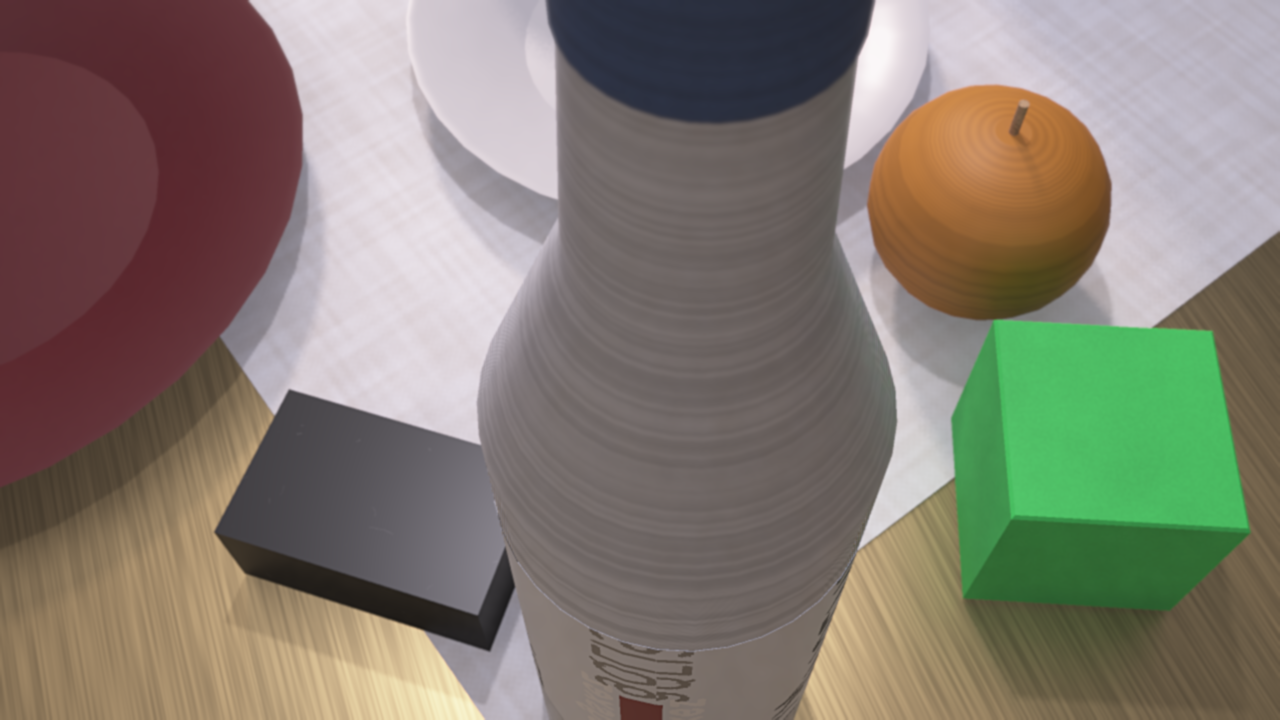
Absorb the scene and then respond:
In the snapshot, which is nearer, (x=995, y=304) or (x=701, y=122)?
(x=701, y=122)

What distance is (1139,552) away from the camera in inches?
11.06

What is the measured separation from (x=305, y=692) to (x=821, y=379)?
19.5cm

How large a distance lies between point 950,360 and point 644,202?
9.42 inches

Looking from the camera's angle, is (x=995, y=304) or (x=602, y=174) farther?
(x=995, y=304)

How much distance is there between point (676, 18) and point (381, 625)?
238mm

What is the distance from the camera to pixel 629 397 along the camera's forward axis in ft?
0.487

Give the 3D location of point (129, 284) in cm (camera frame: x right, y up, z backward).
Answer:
(-14.0, 2.1, -35.3)

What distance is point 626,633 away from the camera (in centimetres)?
18.6

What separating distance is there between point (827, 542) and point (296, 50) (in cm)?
29.5

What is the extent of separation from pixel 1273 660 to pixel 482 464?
193 millimetres

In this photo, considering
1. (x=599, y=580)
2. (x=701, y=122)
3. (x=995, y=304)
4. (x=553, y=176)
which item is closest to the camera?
(x=701, y=122)

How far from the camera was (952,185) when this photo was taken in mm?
312

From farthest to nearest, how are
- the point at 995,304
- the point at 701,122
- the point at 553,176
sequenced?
the point at 553,176
the point at 995,304
the point at 701,122

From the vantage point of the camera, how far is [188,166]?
37.1 centimetres

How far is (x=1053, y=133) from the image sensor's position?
314 millimetres

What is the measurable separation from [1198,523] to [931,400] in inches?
3.35

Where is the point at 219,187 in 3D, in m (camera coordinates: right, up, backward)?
(-0.119, 0.049, -0.363)

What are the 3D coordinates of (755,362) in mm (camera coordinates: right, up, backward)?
(13, 0, -145)

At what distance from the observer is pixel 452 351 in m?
0.349

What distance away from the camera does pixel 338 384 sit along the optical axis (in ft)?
1.127

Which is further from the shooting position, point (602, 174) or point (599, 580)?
point (599, 580)

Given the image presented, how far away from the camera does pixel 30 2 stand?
40.2 cm
